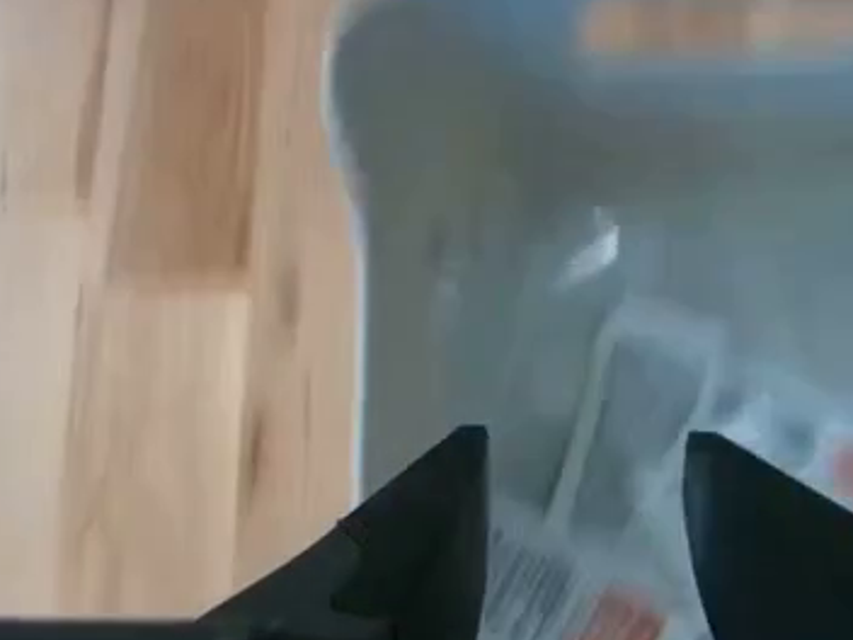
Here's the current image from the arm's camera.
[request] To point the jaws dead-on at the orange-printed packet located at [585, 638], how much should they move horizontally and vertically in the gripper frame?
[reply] 0.2 centimetres right / 6.7 centimetres down
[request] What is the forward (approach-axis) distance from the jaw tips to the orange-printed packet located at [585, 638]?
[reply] around 4.4 centimetres
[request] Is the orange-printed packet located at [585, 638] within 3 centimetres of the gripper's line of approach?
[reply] no
